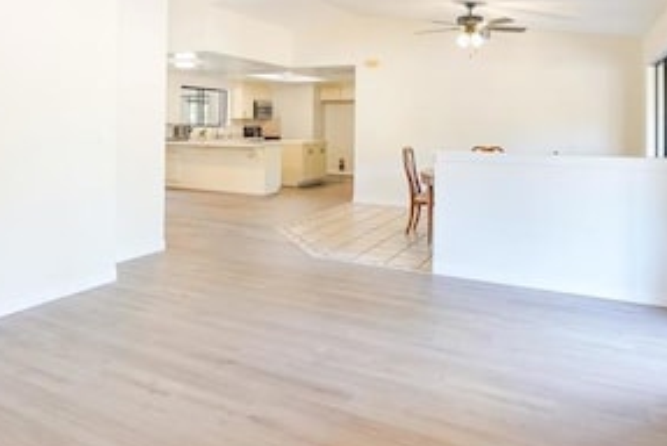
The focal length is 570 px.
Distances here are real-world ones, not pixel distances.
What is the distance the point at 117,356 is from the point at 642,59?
796cm

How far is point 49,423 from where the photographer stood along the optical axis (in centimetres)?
247

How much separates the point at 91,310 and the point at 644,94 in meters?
7.67

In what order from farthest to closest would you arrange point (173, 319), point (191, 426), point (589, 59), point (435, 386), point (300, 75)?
point (300, 75), point (589, 59), point (173, 319), point (435, 386), point (191, 426)

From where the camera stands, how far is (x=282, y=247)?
603cm

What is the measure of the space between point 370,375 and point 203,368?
86cm

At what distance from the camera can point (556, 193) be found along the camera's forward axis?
4.81 m

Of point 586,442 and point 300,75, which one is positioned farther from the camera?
point 300,75

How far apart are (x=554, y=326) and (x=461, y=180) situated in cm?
150

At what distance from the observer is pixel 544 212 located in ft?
16.0

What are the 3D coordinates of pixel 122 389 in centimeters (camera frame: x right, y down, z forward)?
(-103, 77, 282)

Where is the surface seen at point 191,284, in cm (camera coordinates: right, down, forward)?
(-115, 45, 457)

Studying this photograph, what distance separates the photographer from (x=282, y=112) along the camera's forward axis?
44.3ft

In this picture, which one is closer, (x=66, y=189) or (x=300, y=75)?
(x=66, y=189)

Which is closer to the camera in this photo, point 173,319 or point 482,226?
point 173,319

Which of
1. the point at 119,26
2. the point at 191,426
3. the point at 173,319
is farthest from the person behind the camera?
the point at 119,26

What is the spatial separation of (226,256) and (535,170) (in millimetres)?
2838

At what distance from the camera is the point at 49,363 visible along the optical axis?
120 inches

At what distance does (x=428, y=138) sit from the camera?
30.5 ft

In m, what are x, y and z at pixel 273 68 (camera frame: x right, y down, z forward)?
(-1.13, -2.81, 9.87)

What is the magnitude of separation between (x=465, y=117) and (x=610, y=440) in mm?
6988

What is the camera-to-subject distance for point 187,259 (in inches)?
211

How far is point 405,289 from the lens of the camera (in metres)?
4.74
